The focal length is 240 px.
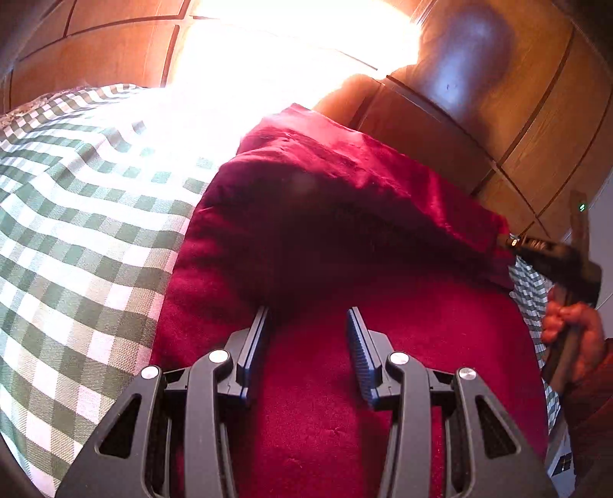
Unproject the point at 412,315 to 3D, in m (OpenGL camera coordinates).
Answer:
(0.078, -0.041, -0.159)

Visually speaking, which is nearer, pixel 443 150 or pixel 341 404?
pixel 341 404

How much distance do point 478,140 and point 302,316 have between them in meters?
0.591

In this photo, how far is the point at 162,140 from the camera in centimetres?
17.7

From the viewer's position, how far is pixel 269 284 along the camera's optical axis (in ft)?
0.430

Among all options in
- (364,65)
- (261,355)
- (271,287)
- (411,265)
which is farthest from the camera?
(364,65)

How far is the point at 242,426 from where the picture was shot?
0.080 metres

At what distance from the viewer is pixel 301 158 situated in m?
0.142

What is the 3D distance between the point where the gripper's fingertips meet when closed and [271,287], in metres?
0.026

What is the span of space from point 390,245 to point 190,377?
0.600 ft

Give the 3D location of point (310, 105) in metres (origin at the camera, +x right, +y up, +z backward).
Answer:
(0.010, 0.298, -0.394)

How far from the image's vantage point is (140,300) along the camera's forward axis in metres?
0.099

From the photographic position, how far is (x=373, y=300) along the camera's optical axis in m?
0.157

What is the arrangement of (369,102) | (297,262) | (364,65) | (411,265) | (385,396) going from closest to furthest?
(385,396) < (297,262) < (411,265) < (364,65) < (369,102)

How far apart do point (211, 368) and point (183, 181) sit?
0.484 ft

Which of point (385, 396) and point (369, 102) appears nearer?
point (385, 396)

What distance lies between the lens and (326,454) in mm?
80

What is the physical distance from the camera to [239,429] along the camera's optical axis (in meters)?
0.078

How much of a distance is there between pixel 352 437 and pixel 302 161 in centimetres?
15.7

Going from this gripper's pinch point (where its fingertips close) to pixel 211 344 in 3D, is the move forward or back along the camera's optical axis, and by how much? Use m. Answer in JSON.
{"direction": "back", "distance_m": 0.034}

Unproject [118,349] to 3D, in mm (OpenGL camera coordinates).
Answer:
(-86, -42, -78)

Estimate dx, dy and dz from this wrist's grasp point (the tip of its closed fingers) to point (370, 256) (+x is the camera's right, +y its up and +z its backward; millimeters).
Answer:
(53, 36, -58)

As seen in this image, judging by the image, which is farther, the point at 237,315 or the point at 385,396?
the point at 237,315

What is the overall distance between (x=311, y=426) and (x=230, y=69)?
20.32 inches

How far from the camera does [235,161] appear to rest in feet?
0.413

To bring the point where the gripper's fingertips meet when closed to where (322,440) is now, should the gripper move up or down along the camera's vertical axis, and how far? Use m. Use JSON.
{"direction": "down", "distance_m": 0.047}

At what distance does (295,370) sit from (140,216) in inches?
5.35
